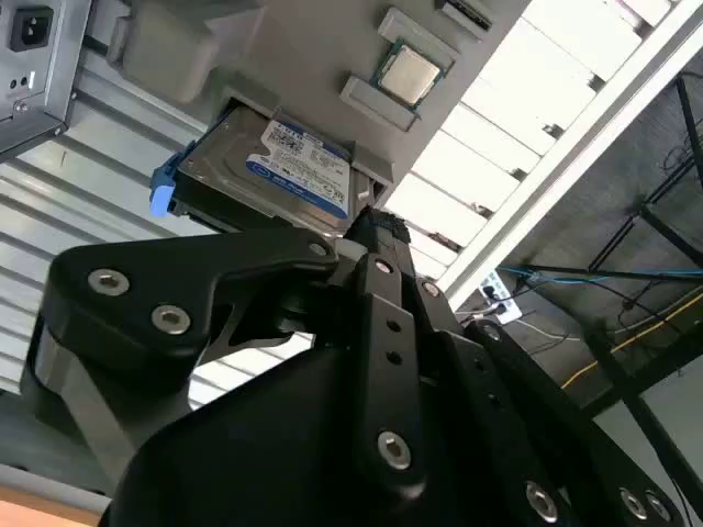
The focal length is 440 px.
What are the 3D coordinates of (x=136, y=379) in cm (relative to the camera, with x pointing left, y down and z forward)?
(3.4, 1.9, 6.9)

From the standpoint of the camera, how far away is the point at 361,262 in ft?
0.40

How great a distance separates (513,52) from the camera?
296mm

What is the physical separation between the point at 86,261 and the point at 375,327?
5.5cm

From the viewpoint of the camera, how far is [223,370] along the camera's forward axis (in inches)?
18.55

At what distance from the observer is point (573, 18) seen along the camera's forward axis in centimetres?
28.4

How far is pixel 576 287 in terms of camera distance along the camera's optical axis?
4.546 ft

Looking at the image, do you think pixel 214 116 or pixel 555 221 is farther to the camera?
pixel 555 221

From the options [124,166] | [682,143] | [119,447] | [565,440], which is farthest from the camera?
[682,143]

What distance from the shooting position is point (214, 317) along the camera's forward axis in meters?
0.09

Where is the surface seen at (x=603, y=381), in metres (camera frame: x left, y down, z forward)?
(-0.953, 0.451, 1.620)

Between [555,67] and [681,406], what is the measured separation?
5.262ft

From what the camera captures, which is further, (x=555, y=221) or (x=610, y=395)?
(x=610, y=395)

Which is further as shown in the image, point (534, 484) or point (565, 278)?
point (565, 278)

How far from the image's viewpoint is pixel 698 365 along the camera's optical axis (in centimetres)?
143.7

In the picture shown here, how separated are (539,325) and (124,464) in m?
1.59

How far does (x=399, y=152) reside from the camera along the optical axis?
327mm

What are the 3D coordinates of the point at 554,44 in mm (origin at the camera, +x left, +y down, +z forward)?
(-139, -148, 294)

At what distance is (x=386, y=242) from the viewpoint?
146mm

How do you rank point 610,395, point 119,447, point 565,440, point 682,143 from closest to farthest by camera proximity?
1. point 119,447
2. point 565,440
3. point 682,143
4. point 610,395

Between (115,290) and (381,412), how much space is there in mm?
48

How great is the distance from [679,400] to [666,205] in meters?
0.69

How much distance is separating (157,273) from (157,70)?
12.5cm
